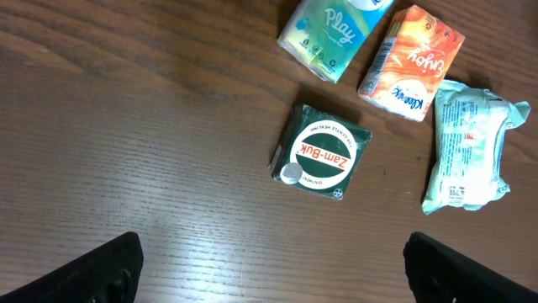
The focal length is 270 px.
The distance from the gripper fingertips to the orange pack located at (421, 45) is what in cm? -> 19.3
What's the image-vertical offset of the teal Play tissue pack located at (331, 24) from the gripper's line in the wrist camera in cm? Count up as positive. -> +6.9
Break down the path from the hand to the wipes pack located at (475, 114) into its three gripper-frame parts. In cm, please. Use signs: + is left and up and forward. -> [-17.3, +0.0, +14.8]
Give the distance from the end effector fingertips to the green pack located at (324, 141). In cm, please. -> 12.5
how far forward must the claw go to be level with the teal Play tissue pack located at (331, 24)
In cm, please. -> 12.9
lateral offset of the teal Play tissue pack located at (331, 24) from the gripper fingers in cm? Count left as positive. -> -4.1
